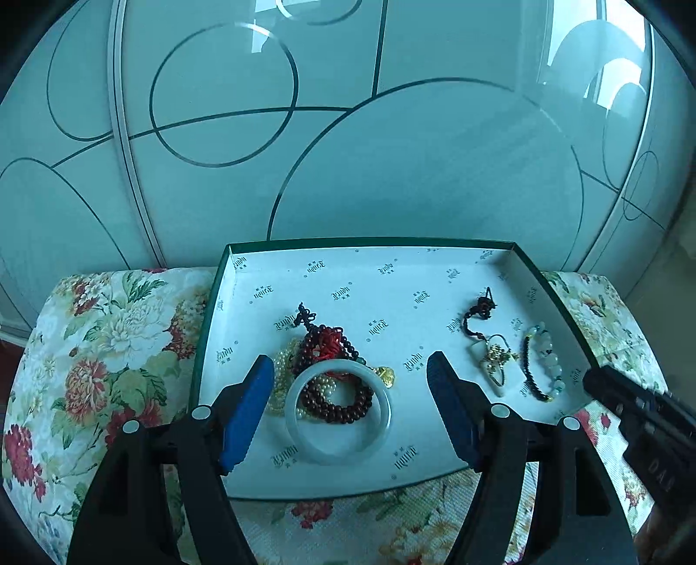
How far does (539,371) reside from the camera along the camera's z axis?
0.199 meters

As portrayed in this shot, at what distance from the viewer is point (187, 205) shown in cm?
24.5

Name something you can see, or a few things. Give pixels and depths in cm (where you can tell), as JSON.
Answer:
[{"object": "gold pendant", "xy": [492, 357], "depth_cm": 19.6}, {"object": "pale jade bangle", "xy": [300, 439]}, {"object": "pale bead bracelet", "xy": [544, 357]}, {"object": "floral cushion", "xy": [109, 339]}, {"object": "green-rimmed white box", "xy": [348, 244], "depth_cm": 25.7}]

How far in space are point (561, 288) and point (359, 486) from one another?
36.1cm

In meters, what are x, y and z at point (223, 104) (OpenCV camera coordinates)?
(-0.116, -0.170, 0.179)

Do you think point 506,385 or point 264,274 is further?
point 264,274

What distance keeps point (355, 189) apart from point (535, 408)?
274 millimetres

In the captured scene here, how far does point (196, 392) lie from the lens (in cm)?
13.7

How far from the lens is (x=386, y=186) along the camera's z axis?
264 millimetres

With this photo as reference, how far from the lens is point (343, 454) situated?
0.149 m

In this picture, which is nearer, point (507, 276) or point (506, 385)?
point (506, 385)

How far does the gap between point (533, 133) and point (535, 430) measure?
0.316 meters

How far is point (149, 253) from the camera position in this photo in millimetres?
278

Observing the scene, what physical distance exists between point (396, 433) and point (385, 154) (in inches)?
9.61

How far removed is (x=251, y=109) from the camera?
189 millimetres

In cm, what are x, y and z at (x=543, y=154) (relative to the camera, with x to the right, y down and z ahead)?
(23.9, -17.0, 23.4)

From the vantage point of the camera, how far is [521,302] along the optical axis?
0.862 feet

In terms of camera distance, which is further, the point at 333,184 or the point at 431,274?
the point at 431,274
